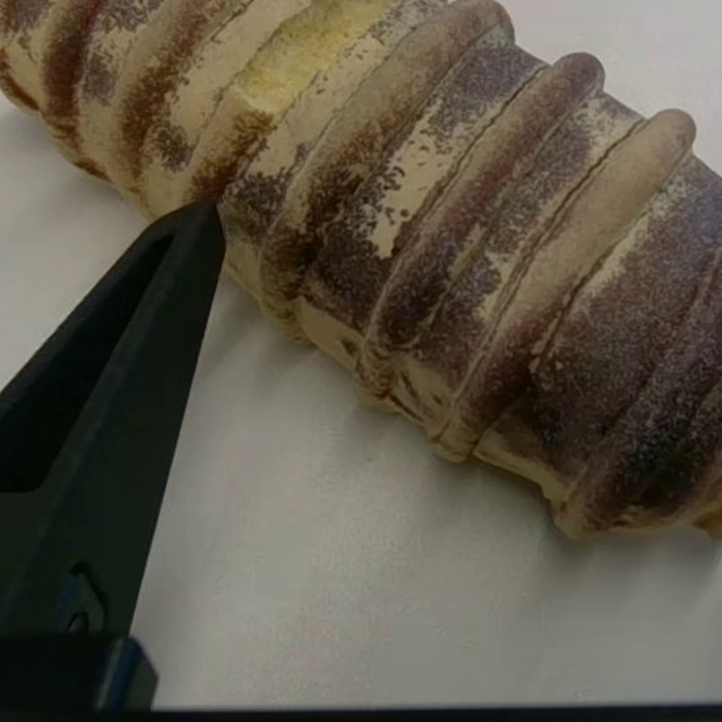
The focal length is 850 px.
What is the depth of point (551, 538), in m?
0.138
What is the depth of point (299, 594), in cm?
12.8
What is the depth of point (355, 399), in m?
0.146
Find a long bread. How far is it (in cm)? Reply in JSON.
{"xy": [424, 194], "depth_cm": 12.2}
